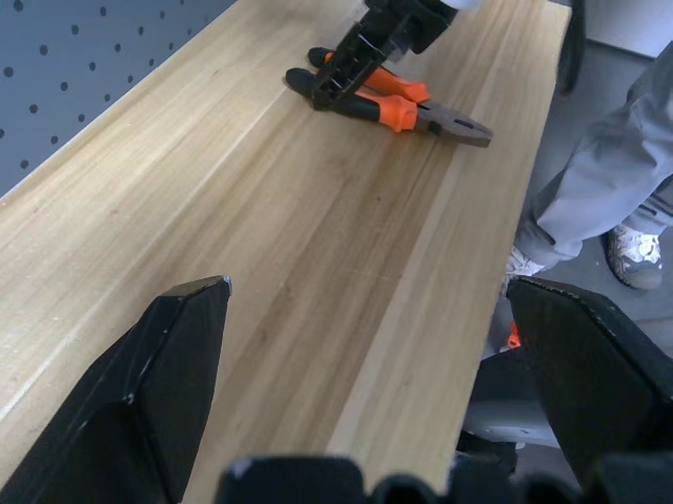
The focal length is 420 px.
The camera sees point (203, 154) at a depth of 27.2cm.
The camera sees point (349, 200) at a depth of 26.7cm.
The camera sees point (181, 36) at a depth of 32.5cm.
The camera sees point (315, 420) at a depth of 19.8cm.
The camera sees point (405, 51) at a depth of 27.8cm.
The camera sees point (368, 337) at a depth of 22.1cm.
